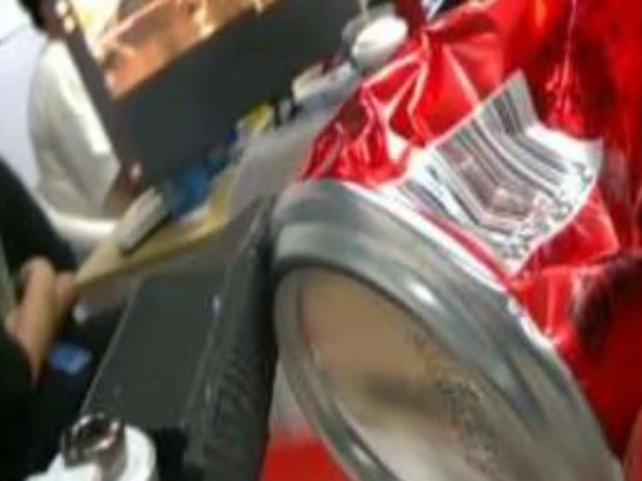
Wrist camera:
The z-distance from the camera to the crushed can seen at (599, 58) is 10 centimetres.
The z-distance from the camera to the point at (416, 445) is 10 centimetres.
The z-distance from the camera to the point at (81, 152) is 205 centimetres.
The z-distance from the camera to the point at (338, 410) is 11 centimetres.
The z-distance from the camera to the point at (447, 258) is 9 centimetres.
The z-distance from the camera to the point at (508, 233) is 9 centimetres.
The point at (70, 146) and the crushed can seen at (599, 58) are 206 centimetres apart.
